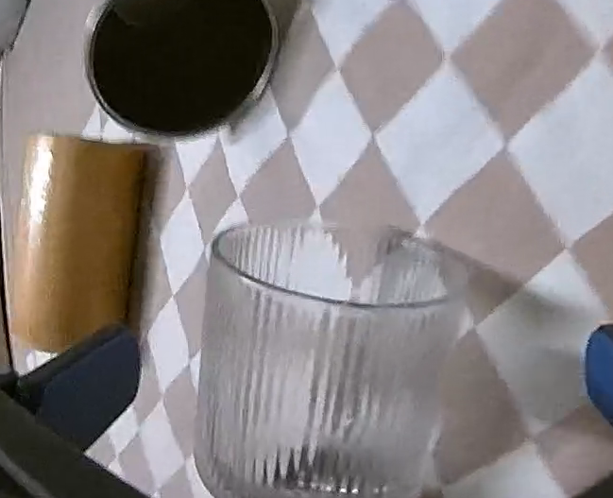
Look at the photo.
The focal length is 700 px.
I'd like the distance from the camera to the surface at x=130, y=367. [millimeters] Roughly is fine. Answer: 134 millimeters
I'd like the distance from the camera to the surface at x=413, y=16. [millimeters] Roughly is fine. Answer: 233 millimeters
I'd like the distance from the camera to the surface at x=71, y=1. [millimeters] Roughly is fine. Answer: 796 millimeters
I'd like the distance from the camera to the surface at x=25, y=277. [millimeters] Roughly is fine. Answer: 374 millimeters
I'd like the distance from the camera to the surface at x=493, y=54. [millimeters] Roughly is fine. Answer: 204 millimeters
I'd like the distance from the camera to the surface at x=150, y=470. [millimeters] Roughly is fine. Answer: 379 millimeters
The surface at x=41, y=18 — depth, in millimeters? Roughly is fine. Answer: 889 millimeters
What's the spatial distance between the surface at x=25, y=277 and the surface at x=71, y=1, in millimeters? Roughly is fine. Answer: 543 millimeters
